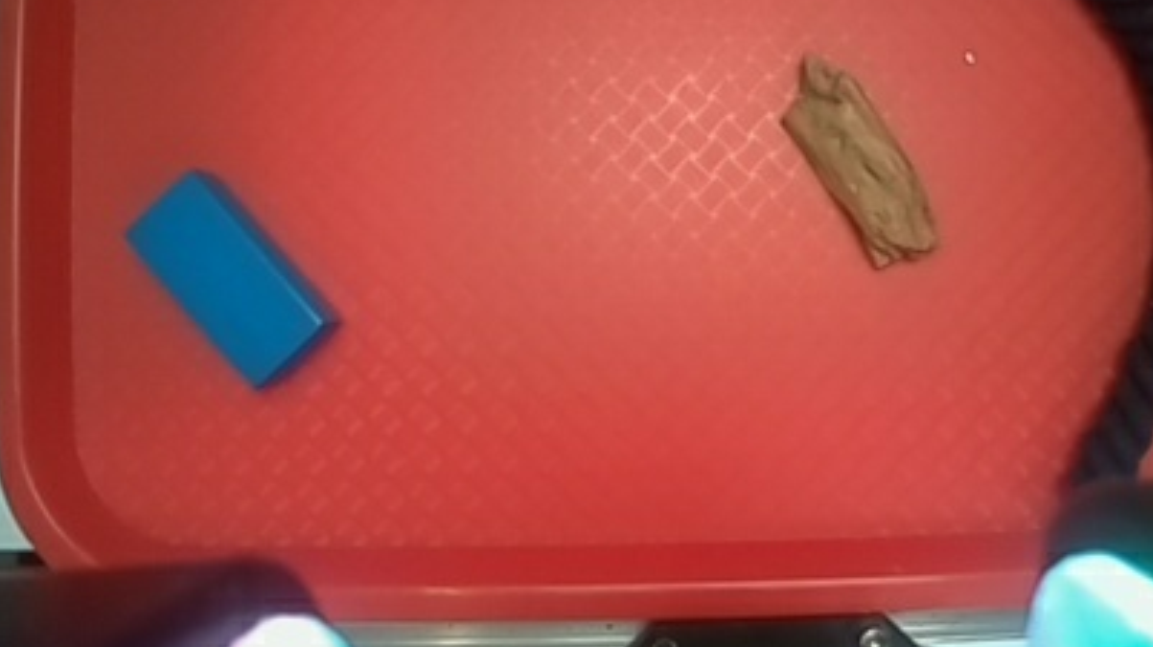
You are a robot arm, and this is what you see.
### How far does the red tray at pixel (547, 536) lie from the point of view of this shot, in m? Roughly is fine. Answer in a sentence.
The depth of the red tray at pixel (547, 536) is 0.28 metres.

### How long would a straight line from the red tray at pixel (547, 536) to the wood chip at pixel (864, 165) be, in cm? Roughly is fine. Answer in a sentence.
The 3D distance between the red tray at pixel (547, 536) and the wood chip at pixel (864, 165) comes to 14 centimetres.

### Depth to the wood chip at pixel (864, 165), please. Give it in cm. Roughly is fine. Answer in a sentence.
Measured from the camera, the wood chip at pixel (864, 165) is 27 centimetres away.

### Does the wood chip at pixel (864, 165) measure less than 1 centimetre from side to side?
No

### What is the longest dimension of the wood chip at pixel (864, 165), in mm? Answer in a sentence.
The maximum extent of the wood chip at pixel (864, 165) is roughly 62 millimetres.

